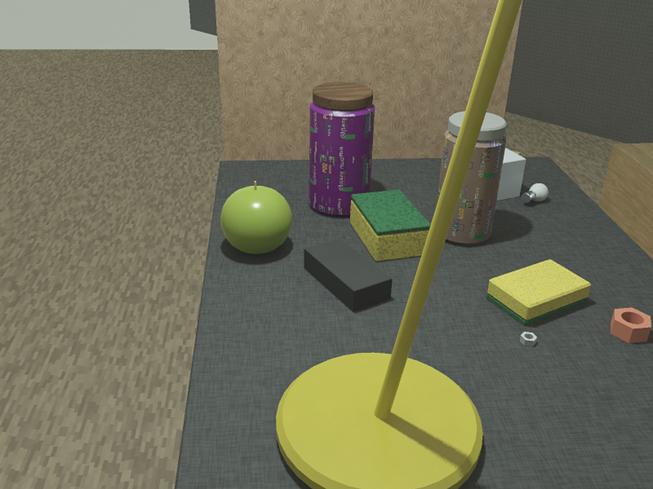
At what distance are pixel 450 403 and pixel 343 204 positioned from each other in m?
0.357

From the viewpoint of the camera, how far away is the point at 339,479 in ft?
1.485

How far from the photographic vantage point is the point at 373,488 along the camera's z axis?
1.466 ft

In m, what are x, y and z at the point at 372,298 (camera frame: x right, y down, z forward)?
(0.046, 0.054, 0.663)

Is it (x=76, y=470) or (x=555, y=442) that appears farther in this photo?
(x=76, y=470)

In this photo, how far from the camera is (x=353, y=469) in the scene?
46.0cm

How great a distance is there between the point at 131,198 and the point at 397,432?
2426mm

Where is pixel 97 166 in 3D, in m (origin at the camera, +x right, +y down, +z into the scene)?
(-1.042, -0.355, 3.019)

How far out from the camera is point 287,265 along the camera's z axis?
0.733 meters

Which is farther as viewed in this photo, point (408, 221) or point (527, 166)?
point (527, 166)

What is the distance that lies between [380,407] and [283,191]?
0.459 meters

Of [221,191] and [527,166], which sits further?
[527,166]

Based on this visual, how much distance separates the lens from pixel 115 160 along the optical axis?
309.1 centimetres

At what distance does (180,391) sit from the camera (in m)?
1.731

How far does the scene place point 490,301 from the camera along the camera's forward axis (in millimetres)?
677

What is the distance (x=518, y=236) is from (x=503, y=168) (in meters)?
0.111

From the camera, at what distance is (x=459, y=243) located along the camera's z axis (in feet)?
2.544
